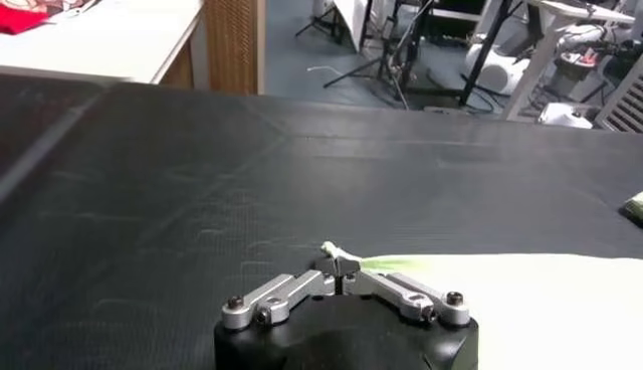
deeper of the surface at <152, 163> and the surface at <588, 116>: the surface at <588, 116>
the surface at <309, 93> z distance from camera: 214 cm
depth of the surface at <369, 37>: 300 cm
distance between the surface at <480, 179> and the surface at <309, 93>: 192 cm
the surface at <152, 163> distance from the surface at <588, 116>: 222 cm
the surface at <34, 245> / the surface at <369, 37> distance: 318 cm
estimated depth of the surface at <480, 179>: 32 cm
which nearer the surface at <368, 73> vs the surface at <34, 245>: the surface at <34, 245>
